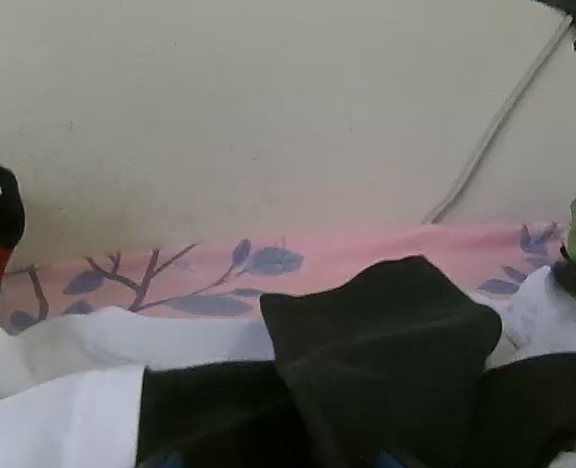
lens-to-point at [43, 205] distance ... 36 cm
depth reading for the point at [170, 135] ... 38 cm
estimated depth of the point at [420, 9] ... 41 cm
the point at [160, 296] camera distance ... 35 cm
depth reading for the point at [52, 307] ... 32 cm
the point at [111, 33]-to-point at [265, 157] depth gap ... 7 cm
